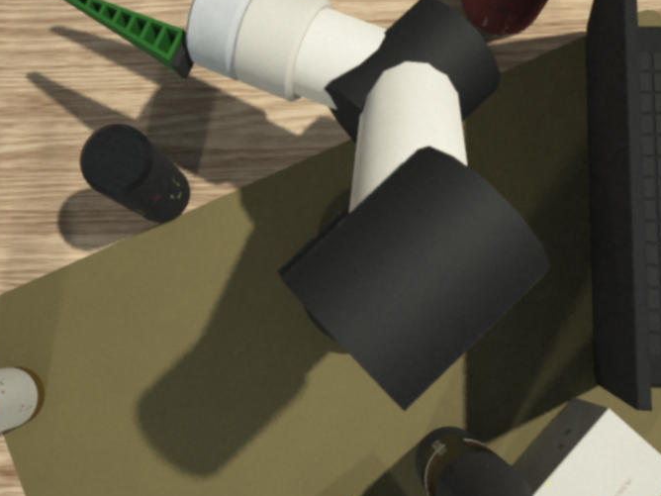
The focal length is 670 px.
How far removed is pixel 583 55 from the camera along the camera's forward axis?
61.4 cm

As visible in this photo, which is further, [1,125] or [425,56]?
[1,125]

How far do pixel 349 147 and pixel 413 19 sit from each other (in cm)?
20.3

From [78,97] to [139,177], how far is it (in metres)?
0.198

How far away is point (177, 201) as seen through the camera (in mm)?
563

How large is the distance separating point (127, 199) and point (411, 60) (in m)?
0.227

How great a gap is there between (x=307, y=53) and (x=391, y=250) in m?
0.205

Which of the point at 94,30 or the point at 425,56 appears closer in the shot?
the point at 425,56

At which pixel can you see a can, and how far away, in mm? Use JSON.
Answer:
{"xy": [134, 173], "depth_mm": 467}

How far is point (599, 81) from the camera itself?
0.528 meters

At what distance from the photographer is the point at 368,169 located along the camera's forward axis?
325mm

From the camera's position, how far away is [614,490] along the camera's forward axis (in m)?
0.499

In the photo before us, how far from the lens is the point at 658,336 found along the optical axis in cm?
57.3

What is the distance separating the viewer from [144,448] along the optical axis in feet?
1.893

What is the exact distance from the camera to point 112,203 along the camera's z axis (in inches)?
23.69

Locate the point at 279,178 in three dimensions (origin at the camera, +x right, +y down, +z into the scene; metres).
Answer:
(-0.046, -0.063, 0.603)

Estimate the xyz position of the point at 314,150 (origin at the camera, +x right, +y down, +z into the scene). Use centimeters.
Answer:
(-1.5, -8.8, 60.6)
